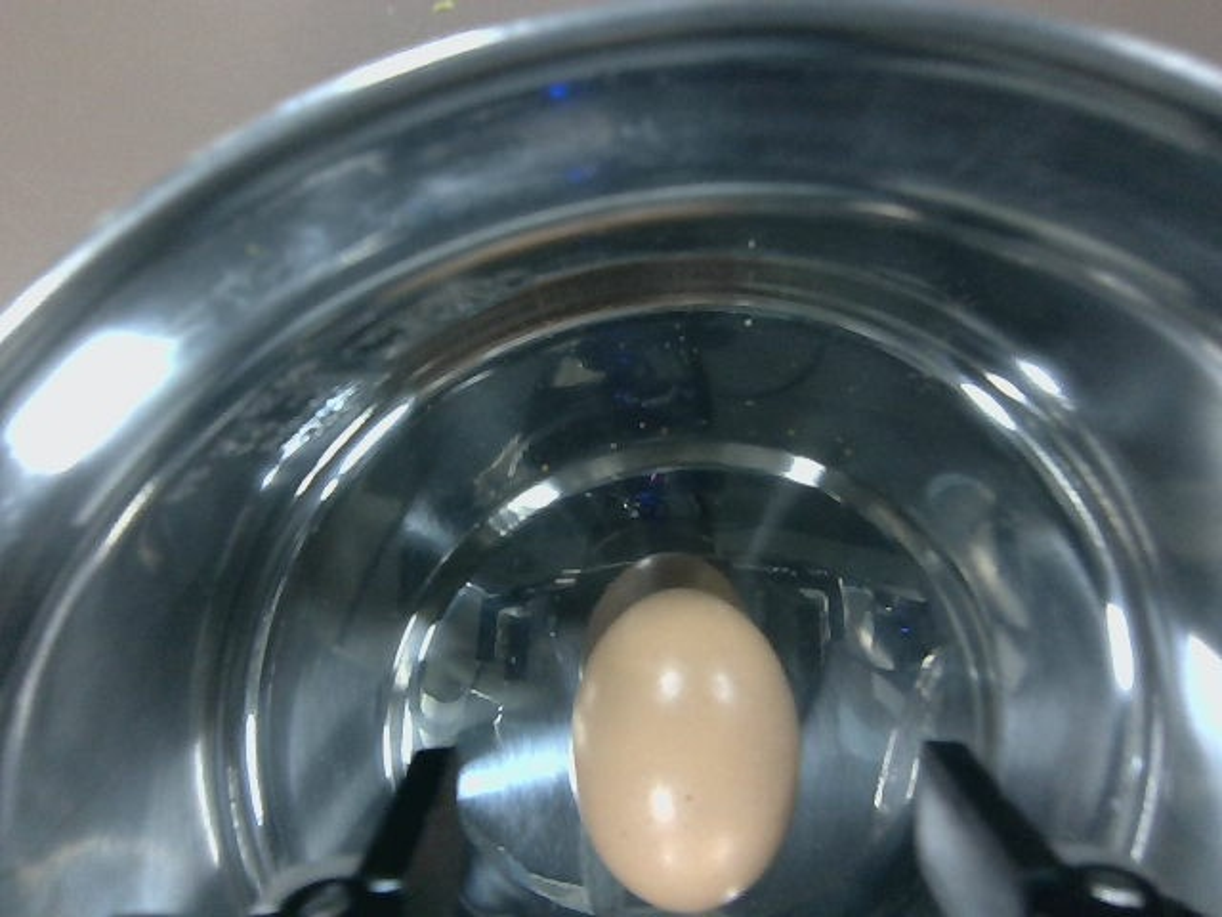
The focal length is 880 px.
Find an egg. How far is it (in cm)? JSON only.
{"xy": [684, 715], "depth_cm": 15.6}
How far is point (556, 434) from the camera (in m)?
0.18
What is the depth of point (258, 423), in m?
0.13
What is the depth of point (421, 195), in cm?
11.2
